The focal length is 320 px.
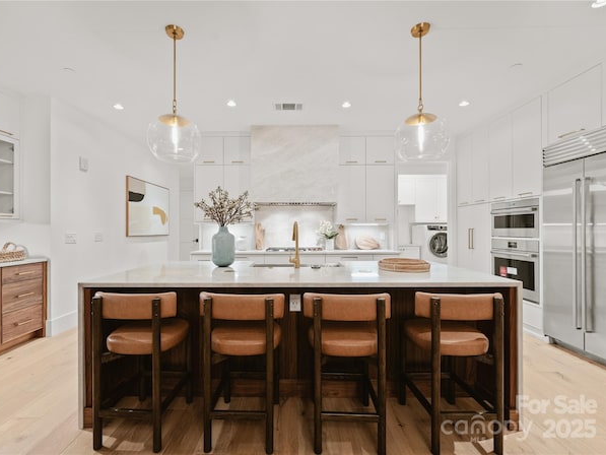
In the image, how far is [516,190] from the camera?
3895 mm

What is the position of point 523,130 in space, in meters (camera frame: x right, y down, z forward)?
(2.54, -1.12, 3.78)

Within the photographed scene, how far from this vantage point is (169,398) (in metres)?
1.86

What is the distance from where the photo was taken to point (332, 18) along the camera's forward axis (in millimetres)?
2310

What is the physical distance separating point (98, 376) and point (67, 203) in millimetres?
2817

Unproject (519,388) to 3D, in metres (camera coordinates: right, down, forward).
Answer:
(1.29, 0.96, 1.96)

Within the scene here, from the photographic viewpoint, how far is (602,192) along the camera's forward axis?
2.84m

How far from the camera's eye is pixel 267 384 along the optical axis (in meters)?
1.73

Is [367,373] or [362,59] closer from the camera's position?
[367,373]

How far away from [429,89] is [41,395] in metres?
4.39

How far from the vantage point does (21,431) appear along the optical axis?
1.92m

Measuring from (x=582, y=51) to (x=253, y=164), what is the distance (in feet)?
12.0

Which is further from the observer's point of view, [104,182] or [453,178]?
[453,178]

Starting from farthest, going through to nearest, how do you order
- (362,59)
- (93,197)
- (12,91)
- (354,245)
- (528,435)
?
(354,245)
(93,197)
(12,91)
(362,59)
(528,435)

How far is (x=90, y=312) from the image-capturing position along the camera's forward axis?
194cm

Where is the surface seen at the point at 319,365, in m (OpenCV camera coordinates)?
(0.09, 0.74, 1.74)

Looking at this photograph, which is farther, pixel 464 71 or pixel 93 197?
pixel 93 197

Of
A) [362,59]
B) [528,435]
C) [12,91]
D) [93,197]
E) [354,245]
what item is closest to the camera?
[528,435]

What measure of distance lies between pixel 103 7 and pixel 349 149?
3.46 m

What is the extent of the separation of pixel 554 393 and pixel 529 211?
198 cm

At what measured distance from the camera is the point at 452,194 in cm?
514

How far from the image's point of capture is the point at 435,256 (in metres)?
5.75

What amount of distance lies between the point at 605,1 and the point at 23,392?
4.89 metres
